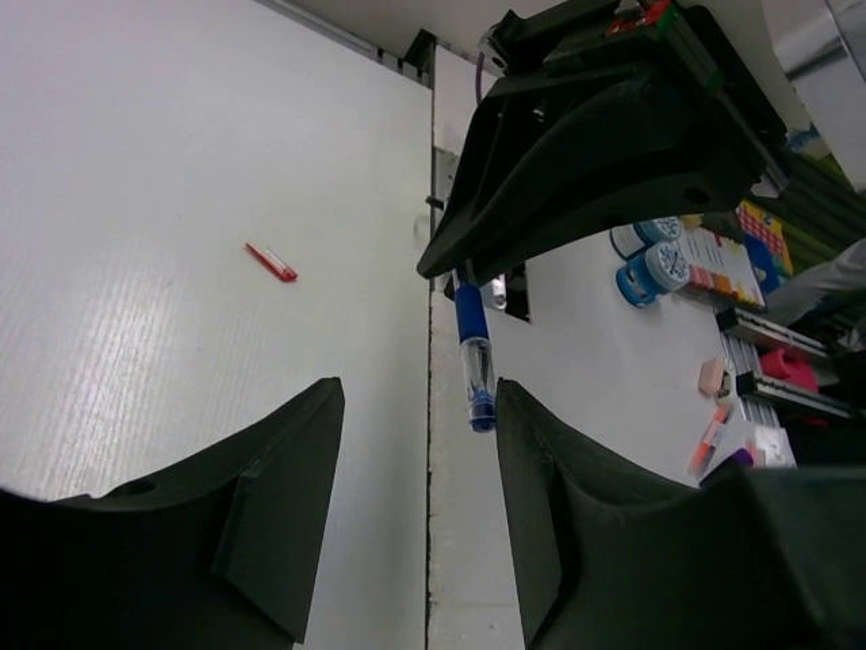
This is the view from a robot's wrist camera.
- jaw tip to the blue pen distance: 32 mm
